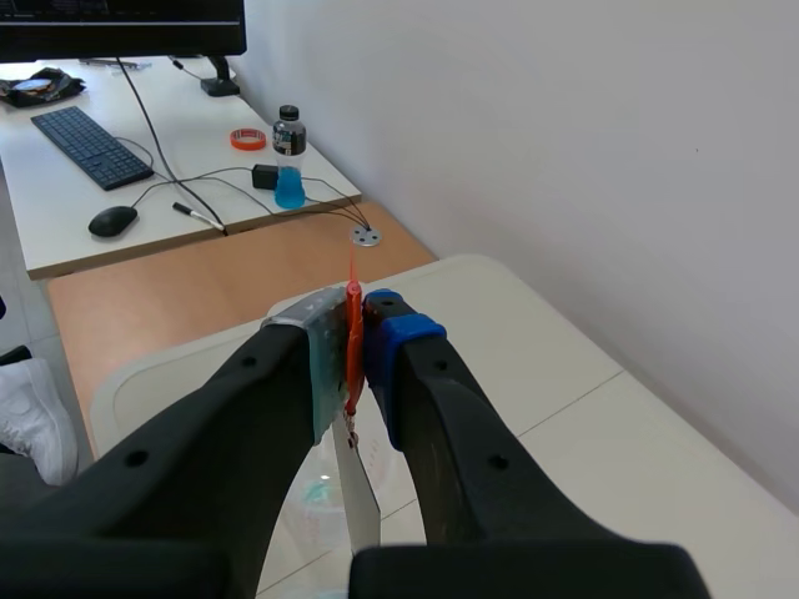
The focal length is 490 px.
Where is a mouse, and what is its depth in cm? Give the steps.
Location: (112, 221)
Edges: (97, 235), (127, 206)
Size in pixels = √((127 - 97)² + (235 - 206)²) = 42 px
Physical size ≈ 8.8 cm
Depth = focal length · physical size / size in pixels = 490 · 8.8 / 42 = 102.7 cm
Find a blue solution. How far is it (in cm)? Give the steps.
Location: (290, 194)
Edges: (290, 167), (290, 209)
Size in pixels = 209 - 167 = 42 px
Physical size ≈ 9.5 cm
Depth = focal length · physical size / size in pixels = 490 · 9.5 / 42 = 110.8 cm
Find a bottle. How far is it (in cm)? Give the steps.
Location: (290, 134)
Edges: (290, 105), (290, 209)
Size in pixels = 209 - 105 = 104 px
Physical size ≈ 23.8 cm
Depth = focal length · physical size / size in pixels = 490 · 23.8 / 104 = 112.1 cm
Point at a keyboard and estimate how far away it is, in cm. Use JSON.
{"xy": [90, 146], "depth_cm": 119.3}
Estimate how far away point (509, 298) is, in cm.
67.5
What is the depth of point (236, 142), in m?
1.325
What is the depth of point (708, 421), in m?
0.682
